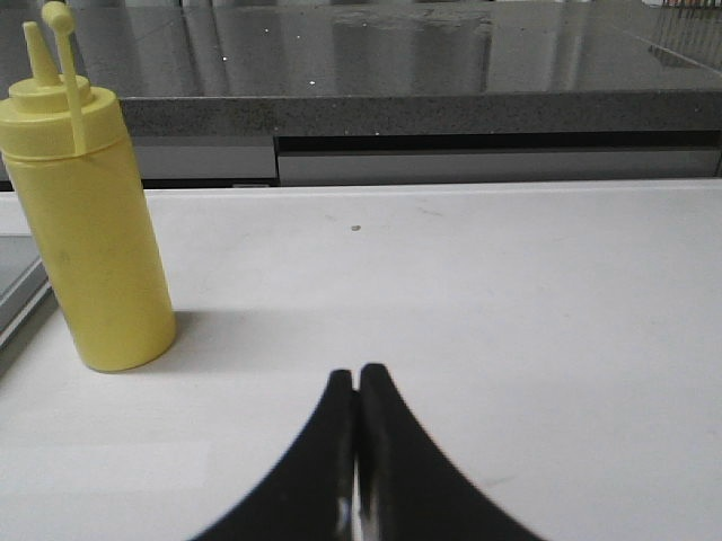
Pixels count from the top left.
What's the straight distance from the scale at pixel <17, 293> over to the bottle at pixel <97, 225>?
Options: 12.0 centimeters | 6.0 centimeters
12.0 centimeters
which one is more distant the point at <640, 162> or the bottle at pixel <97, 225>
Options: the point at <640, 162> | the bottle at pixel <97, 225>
the point at <640, 162>
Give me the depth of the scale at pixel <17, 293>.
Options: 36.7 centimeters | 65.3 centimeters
36.7 centimeters
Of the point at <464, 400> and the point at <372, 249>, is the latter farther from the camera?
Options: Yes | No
Yes
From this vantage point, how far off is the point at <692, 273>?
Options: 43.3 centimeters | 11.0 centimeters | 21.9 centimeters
43.3 centimeters
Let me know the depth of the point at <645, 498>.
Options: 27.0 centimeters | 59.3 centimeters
27.0 centimeters
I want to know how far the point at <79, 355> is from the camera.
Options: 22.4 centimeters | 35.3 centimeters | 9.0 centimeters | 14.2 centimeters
35.3 centimeters
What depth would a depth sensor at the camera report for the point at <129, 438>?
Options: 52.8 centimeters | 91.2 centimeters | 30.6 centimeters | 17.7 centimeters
30.6 centimeters
